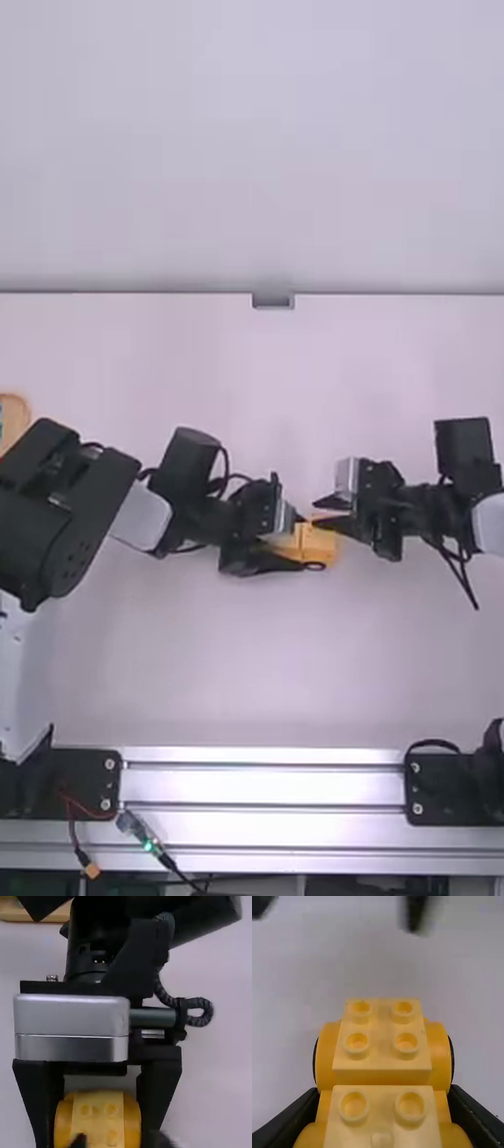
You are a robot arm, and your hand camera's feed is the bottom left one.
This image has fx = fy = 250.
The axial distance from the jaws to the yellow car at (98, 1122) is 0.048 meters.
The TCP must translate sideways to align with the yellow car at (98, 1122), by 0.013 meters to the left.
